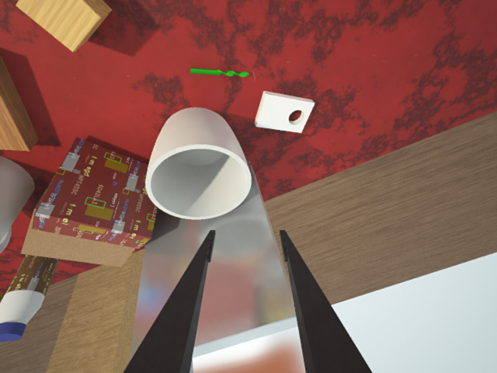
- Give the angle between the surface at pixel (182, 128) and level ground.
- 86 degrees.
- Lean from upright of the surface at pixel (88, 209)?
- 14 degrees.
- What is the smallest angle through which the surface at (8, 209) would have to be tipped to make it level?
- 90 degrees.
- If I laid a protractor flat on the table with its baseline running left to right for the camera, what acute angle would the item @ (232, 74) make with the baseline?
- 7 degrees.
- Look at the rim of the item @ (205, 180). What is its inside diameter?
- 9 centimetres.
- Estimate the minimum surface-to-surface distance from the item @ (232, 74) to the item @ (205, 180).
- 3 centimetres.
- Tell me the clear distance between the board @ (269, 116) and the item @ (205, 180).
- 3 centimetres.
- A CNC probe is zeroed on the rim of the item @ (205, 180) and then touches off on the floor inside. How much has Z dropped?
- 8 centimetres.
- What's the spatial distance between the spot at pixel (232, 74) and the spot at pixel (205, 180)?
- 13 centimetres.
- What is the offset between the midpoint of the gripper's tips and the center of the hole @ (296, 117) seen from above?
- 9 centimetres.
